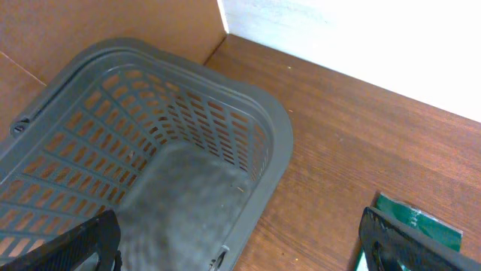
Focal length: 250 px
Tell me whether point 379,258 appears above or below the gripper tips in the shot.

Point 379,258 appears below the gripper tips in the shot.

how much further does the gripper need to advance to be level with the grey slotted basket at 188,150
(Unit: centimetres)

39.1 centimetres or so.

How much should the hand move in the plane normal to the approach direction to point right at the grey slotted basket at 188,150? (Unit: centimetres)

Move 11.5 centimetres left and 19.0 centimetres down.

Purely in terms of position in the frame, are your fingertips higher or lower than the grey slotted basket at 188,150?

The fingertips are lower in the frame.

